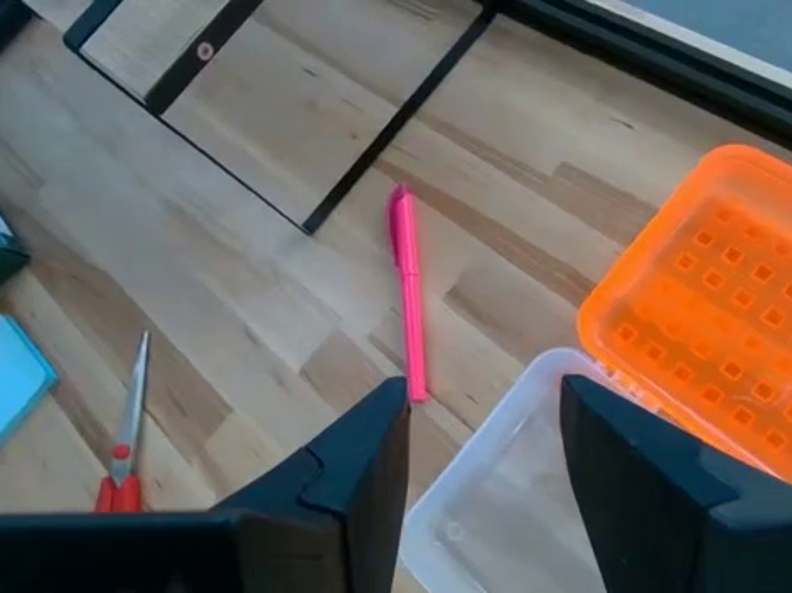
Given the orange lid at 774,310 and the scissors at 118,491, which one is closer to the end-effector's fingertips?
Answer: the orange lid
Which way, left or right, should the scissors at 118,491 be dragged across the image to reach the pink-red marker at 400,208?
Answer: right
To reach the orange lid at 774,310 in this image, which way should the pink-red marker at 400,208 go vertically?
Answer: down
